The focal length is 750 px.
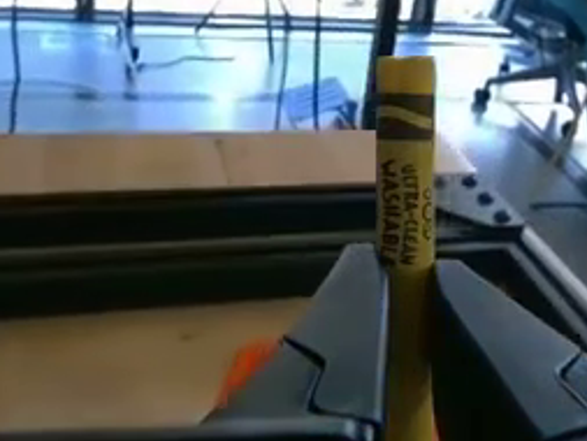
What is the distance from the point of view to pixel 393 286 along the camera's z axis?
0.328 feet

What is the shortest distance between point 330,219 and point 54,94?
2344 millimetres

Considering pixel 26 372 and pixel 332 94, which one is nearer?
pixel 26 372

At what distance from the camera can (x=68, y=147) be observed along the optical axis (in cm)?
47.2

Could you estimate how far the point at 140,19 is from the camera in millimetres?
3190

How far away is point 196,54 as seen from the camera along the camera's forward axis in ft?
9.899

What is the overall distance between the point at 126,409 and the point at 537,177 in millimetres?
2343

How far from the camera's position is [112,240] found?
364mm

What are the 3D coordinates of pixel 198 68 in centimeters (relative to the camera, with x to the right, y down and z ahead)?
(-35.9, -58.6, 289.7)

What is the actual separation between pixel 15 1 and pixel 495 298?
3286mm

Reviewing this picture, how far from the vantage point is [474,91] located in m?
3.020

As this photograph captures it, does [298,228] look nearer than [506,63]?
Yes

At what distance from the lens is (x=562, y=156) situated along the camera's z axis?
2.594 metres

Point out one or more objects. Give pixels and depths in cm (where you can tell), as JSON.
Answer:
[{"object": "yellow crayon", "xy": [402, 193], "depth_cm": 10.0}, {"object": "orange basket", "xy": [251, 363]}]

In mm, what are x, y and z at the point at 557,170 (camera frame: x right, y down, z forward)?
(911, -171, 2525)

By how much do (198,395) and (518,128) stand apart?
2.680 metres

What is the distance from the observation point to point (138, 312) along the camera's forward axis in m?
0.346

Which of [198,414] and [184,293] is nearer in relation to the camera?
[198,414]
